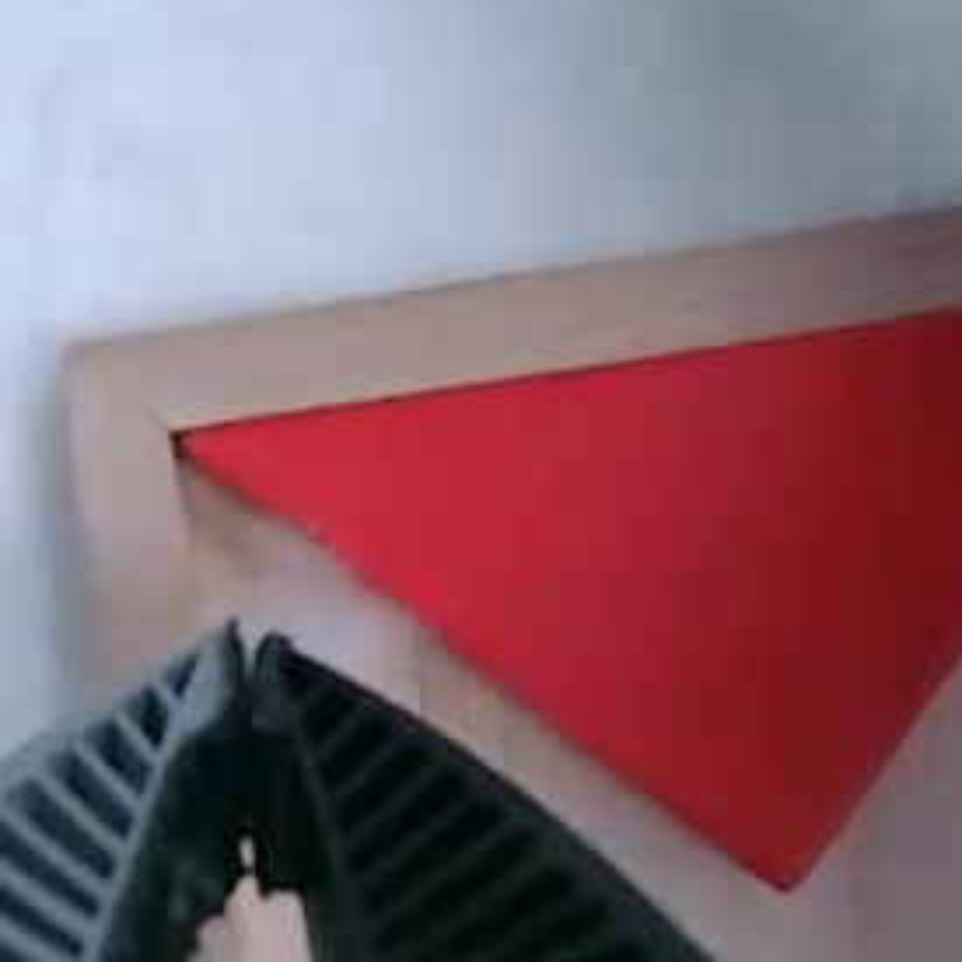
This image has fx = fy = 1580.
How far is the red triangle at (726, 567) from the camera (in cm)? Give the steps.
Actual size ≈ 4.9 cm
Edges: (693, 352), (776, 888)
Apparent size = √((776 − 693)² + (888 − 352)²) = 542 px
Depth = focal length × actual size ÷ apparent size = 1580 × 4.9 ÷ 542 = 14.3 cm
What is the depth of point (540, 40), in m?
0.159
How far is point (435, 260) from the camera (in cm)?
15.7
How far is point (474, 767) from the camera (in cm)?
10.7
